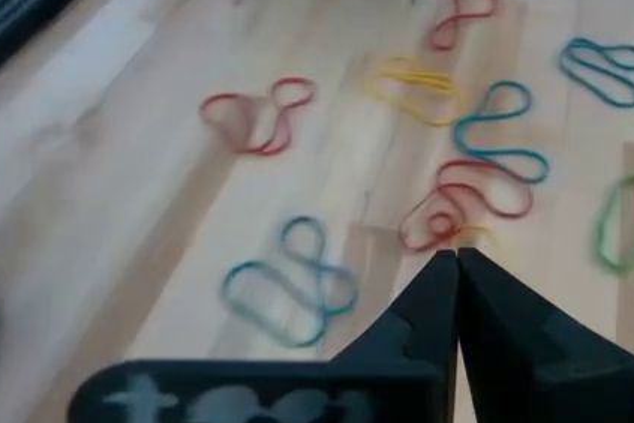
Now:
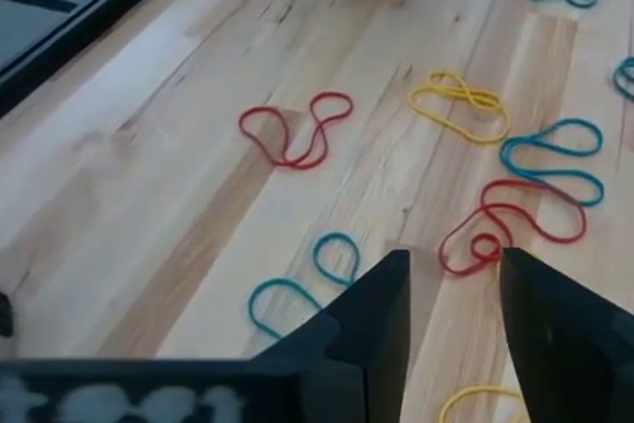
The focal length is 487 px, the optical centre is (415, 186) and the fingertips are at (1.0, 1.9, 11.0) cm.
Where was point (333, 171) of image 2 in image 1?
[297, 157]
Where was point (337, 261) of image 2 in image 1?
[305, 243]
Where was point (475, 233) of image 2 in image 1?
[431, 212]
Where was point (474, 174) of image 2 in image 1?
[430, 156]
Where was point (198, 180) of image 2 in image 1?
[165, 170]
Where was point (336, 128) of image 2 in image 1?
[298, 114]
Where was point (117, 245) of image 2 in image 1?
[90, 236]
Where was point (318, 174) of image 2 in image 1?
[282, 160]
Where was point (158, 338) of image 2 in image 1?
[137, 324]
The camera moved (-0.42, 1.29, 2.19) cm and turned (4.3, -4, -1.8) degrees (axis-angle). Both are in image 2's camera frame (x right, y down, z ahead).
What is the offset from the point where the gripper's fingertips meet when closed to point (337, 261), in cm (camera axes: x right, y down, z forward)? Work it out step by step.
In image 1: (305, 243)
Lens distortion: small
Corrected for the turn = (305, 243) rotated by (-4.3, 4, 1.8) degrees = (337, 276)
Disparity in y = 276 - 261 = 15 px
Pixels from centre = 276 - 186 = 90 px
Depth = (focal length * move down - pixels from centre * move ahead) / disparity = (487 * 1.29 - 90 * 2.19) / 15 = (628.23 - 197.1) / 15 = 431.13 / 15 = 28.7 cm
Right of the camera = (x - centre x) * depth / focal length = (337 - 415) * 28.7 / 487 = -4.6 cm
Down from the camera = (y - centre y) * depth / focal length = (261 - 186) * 28.7 / 487 = 4.4 cm
From the fingertips = (right, down, depth) - fingertips = (-4.6, 4.4, 28.7) - (1.0, 1.9, 11.0) = (-5.6, 2.5, 17.7) cm
Would the fingertips close on that exact spot? no
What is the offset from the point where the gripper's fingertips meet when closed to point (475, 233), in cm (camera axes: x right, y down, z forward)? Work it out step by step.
In image 1: (431, 212)
Lens distortion: small
Corrected for the turn = (431, 212) rotated by (-4.3, 4, 1.8) degrees = (464, 250)
Disparity in y = 250 - 233 = 17 px
Pixels from centre = 250 - 186 = 64 px
Depth = (focal length * move down - pixels from centre * move ahead) / disparity = (487 * 1.29 - 64 * 2.19) / 17 = (628.23 - 140.16) / 17 = 488.07 / 17 = 28.7 cm
Right of the camera = (x - centre x) * depth / focal length = (475 - 415) * 28.7 / 487 = 3.5 cm
Down from the camera = (y - centre y) * depth / focal length = (233 - 186) * 28.7 / 487 = 2.8 cm
From the fingertips = (right, down, depth) - fingertips = (3.5, 2.8, 28.7) - (1.0, 1.9, 11.0) = (2.5, 0.9, 17.7) cm
Would the fingertips close on that exact spot? no
